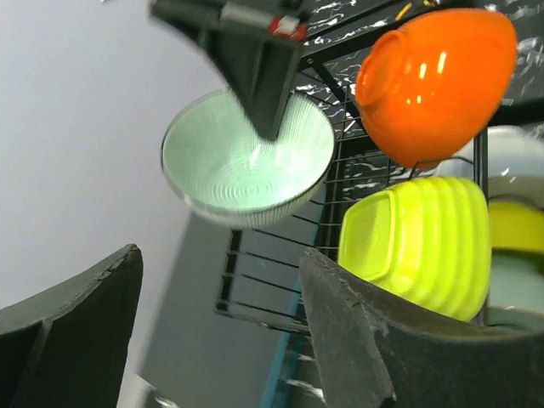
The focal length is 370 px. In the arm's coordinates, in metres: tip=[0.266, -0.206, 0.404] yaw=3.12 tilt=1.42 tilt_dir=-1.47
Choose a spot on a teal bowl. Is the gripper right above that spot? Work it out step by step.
Teal bowl: pixel (243, 178)
Going straight down, the gripper lands at: (434, 346)
Offset right in the image ~ -0.044 m
Offset up in the image ~ 0.093 m
Image right, in the arm's axes = (cos(yaw), sin(yaw)) = (cos(3.12), sin(3.12)) = (-1.000, 0.022)
Image up, in the arm's axes = (-sin(yaw), cos(yaw)) = (-0.022, -1.000)
Move = offset right * image right + offset up * image up = -0.044 * (-1.000, 0.022) + 0.093 * (-0.022, -1.000) = (0.042, -0.094) m
Target = tip + move = (0.266, -0.206) + (0.042, -0.094) = (0.308, -0.300) m
Length of the move = sqrt(0.042**2 + (-0.094)**2) = 0.103 m
Lined up (within 0.02 m)? 0.103 >= 0.02, so no
